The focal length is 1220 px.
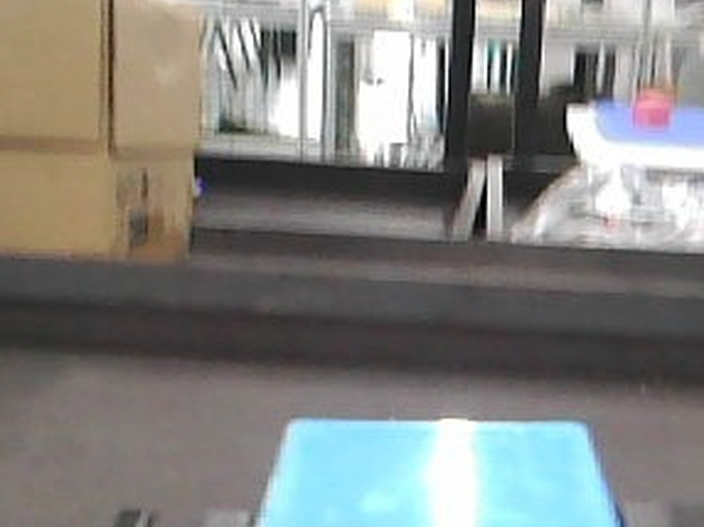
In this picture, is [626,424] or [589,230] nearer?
[626,424]

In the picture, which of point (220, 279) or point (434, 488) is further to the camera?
point (220, 279)

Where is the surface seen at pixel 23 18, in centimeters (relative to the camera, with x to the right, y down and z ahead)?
(-25.0, -18.7, 95.4)

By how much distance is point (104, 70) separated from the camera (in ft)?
3.156

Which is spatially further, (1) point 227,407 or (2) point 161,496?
(1) point 227,407

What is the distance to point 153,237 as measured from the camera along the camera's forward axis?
1.081 m

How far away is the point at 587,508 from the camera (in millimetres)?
104

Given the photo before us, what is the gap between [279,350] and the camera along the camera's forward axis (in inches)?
38.25

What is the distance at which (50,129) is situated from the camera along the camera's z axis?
3.181 ft

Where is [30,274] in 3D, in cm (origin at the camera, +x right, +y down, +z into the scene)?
(-25.1, 0.9, 97.5)

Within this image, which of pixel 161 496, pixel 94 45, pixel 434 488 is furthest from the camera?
pixel 94 45

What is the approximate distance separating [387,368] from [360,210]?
2.666 feet

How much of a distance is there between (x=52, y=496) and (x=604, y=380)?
0.424 meters

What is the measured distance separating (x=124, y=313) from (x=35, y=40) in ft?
0.726

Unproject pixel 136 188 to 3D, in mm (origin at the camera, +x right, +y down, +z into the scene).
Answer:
(-180, -63, 1034)

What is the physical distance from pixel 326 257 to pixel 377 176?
632 millimetres

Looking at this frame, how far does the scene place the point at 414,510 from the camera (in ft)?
0.337

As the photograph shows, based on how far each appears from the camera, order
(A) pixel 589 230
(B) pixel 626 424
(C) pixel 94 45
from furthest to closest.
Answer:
(A) pixel 589 230 > (C) pixel 94 45 > (B) pixel 626 424

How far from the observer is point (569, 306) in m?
0.929

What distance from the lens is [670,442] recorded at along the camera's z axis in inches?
32.92

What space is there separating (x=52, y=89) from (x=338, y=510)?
0.903m

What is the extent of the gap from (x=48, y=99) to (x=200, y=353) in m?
0.230

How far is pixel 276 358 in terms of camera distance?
3.192 ft
